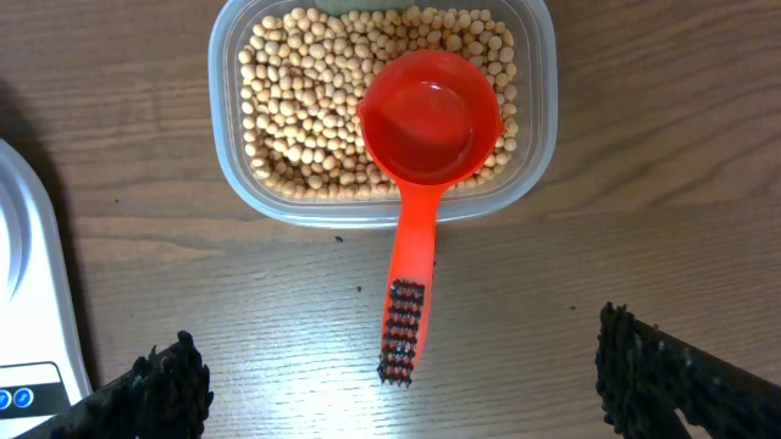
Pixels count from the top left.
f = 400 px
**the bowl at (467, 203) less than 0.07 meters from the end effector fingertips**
no

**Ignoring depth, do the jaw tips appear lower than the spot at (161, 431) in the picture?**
no

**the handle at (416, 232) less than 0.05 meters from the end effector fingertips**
no

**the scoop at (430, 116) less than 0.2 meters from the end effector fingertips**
yes

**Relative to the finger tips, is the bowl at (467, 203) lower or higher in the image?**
higher

